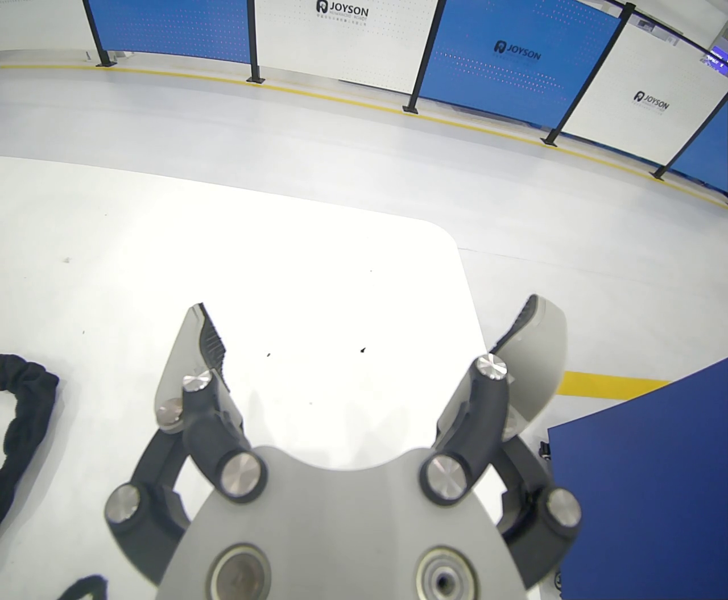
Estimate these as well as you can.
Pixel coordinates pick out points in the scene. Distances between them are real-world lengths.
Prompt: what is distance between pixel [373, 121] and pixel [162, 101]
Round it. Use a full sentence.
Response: The direct distance between pixel [373, 121] and pixel [162, 101] works out to 160 centimeters.

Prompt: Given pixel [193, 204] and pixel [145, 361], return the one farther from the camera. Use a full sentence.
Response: From the camera's viewpoint, the farther of pixel [193, 204] and pixel [145, 361] is pixel [193, 204].

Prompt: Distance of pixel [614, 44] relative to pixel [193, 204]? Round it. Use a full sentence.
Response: The segment joining pixel [193, 204] and pixel [614, 44] has a length of 343 centimeters.

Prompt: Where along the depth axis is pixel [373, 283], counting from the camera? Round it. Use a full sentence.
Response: From where the picture was taken, pixel [373, 283] is about 34 centimeters away.

